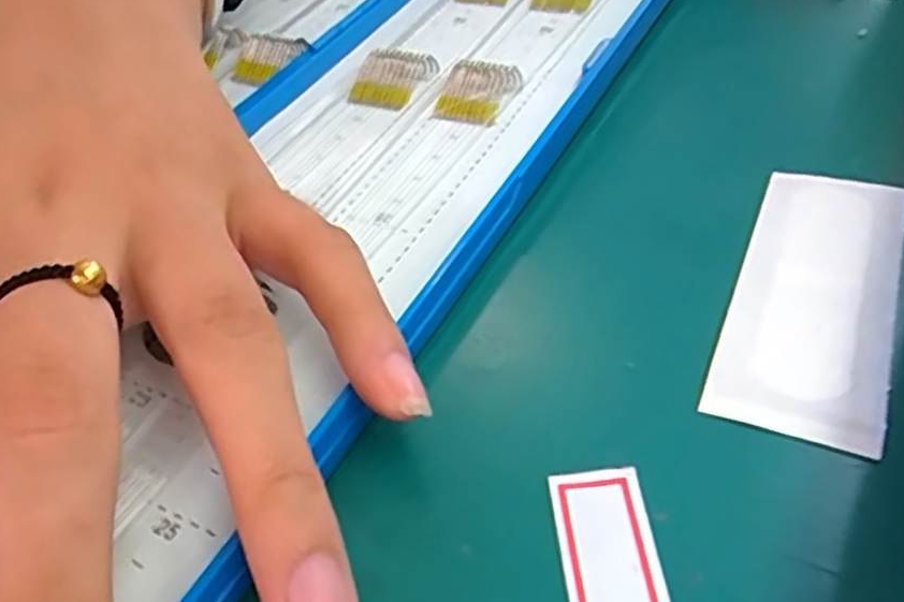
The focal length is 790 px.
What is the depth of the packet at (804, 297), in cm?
16.3
